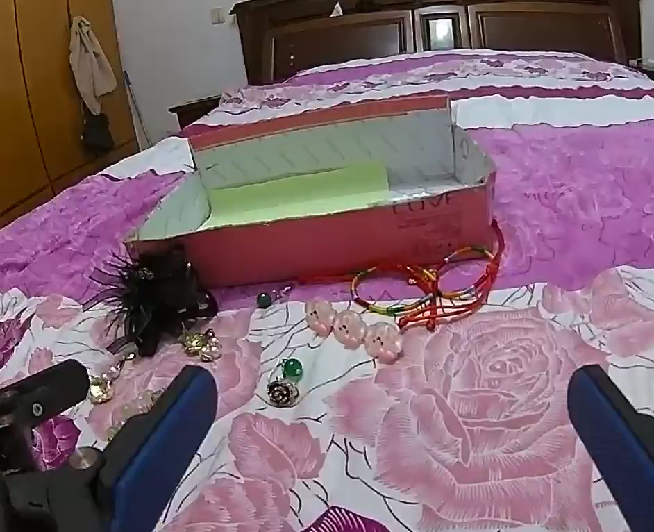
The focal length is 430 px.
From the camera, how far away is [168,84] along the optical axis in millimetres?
2226

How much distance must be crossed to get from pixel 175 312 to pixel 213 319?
27 mm

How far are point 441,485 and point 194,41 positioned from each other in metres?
2.469

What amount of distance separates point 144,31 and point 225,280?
248.2 centimetres

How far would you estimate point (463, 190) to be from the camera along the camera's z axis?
0.251 metres

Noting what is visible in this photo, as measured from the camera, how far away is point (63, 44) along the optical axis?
1.744 m

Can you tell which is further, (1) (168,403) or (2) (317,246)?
(2) (317,246)

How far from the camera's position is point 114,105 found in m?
2.185

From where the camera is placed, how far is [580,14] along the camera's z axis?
4.687 ft

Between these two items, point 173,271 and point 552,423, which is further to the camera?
point 173,271

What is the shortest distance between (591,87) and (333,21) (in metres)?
1.323

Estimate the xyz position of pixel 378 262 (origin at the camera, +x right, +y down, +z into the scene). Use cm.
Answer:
(3.4, -0.2, 28.2)

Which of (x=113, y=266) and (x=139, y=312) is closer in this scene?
(x=139, y=312)

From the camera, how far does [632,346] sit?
16.9 cm

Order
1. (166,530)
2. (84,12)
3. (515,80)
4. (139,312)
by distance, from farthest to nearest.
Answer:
(84,12)
(515,80)
(139,312)
(166,530)

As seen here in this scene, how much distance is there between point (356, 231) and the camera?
27.2 centimetres

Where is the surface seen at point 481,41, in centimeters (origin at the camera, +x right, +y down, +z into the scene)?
(65.8, -100.0, 160.9)

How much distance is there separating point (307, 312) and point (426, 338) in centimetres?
7.2

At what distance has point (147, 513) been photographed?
0.071 m

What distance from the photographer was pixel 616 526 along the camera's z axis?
0.104 m

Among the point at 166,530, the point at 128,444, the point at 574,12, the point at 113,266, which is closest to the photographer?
the point at 128,444

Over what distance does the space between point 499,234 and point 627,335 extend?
4.99 inches

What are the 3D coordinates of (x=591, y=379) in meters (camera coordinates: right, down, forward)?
(0.064, 0.029, 0.087)
